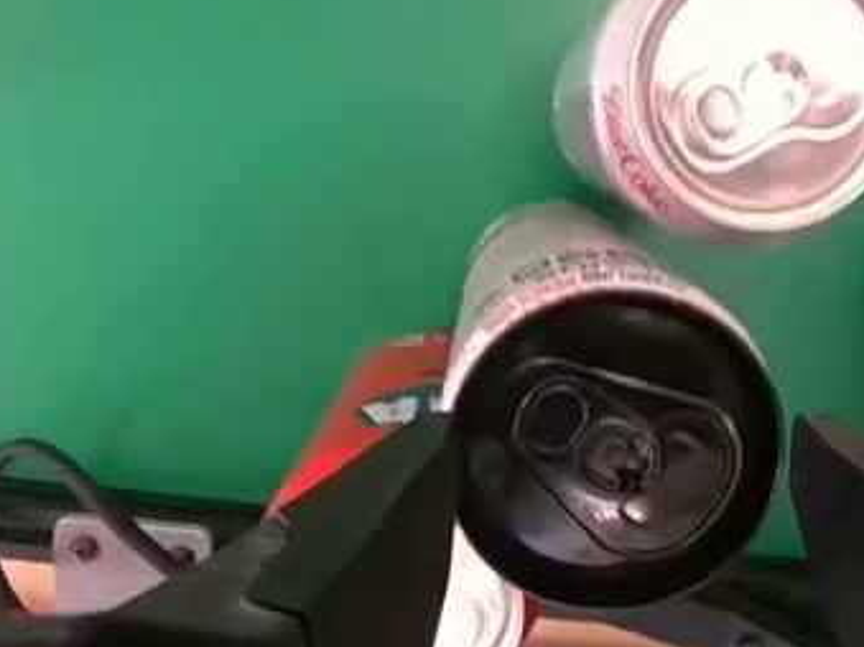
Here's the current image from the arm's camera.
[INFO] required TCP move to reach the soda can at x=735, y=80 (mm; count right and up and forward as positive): [24, 42, 63]
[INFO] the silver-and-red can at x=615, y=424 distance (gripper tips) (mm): 19
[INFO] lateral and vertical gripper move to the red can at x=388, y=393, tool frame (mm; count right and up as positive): [-55, -45]
